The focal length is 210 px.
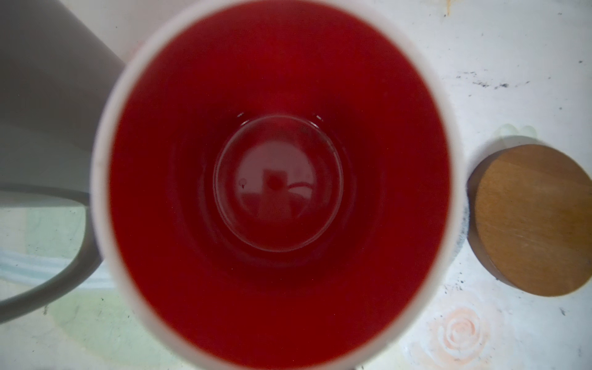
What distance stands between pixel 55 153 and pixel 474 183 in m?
0.24

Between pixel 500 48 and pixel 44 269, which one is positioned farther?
pixel 500 48

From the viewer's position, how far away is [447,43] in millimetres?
185

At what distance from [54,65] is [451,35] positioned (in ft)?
0.87

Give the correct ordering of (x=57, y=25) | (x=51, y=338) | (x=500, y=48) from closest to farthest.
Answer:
1. (x=57, y=25)
2. (x=51, y=338)
3. (x=500, y=48)

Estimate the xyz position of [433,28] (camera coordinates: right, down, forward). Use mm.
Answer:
(130, -125, 186)

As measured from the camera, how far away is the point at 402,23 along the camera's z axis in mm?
185

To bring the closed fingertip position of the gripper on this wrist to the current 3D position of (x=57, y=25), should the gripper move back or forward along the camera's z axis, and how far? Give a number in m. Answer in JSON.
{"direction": "back", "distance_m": 0.030}

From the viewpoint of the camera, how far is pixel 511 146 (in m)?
0.18

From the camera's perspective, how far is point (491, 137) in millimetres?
177

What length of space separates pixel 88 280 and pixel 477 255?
0.29 metres

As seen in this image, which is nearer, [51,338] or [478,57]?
[51,338]

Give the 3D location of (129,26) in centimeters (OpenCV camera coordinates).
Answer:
(-13.0, -11.6, 17.0)

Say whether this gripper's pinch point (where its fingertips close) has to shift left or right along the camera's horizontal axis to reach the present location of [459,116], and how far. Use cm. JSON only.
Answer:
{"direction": "right", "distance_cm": 14.7}

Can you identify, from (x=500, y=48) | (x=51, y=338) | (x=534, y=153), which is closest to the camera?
(x=51, y=338)

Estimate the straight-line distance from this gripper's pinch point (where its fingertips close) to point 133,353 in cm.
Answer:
13.5

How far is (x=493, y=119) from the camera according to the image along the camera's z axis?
0.18m

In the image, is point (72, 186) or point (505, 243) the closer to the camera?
point (72, 186)

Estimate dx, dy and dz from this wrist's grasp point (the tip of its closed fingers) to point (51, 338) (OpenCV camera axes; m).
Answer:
(-0.162, 0.053, 0.049)

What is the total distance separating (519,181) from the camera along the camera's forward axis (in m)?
0.16

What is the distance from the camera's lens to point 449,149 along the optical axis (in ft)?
0.16

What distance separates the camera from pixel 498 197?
0.16 metres

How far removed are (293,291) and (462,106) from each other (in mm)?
202

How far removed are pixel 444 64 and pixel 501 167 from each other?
9.3cm

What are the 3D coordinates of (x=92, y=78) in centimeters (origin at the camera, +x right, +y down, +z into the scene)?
(-7.1, -3.4, 7.5)

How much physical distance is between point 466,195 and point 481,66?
0.11m

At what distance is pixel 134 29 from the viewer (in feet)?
0.56
